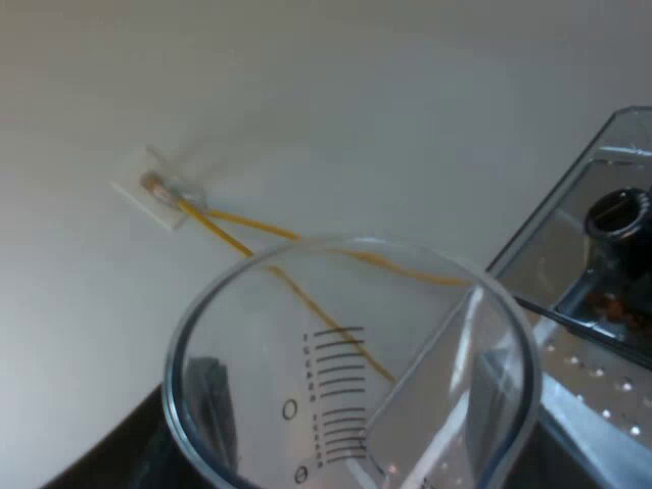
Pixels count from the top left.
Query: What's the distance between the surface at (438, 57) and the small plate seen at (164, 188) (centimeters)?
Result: 50.6 centimeters.
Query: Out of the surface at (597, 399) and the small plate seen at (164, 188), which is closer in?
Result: The surface at (597, 399).
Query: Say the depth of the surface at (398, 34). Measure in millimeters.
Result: 1042 millimeters.
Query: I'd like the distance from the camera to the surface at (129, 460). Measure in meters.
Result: 0.080 meters.
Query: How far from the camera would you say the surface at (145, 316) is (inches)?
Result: 39.8 inches.
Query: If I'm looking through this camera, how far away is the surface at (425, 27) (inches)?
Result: 41.2 inches.
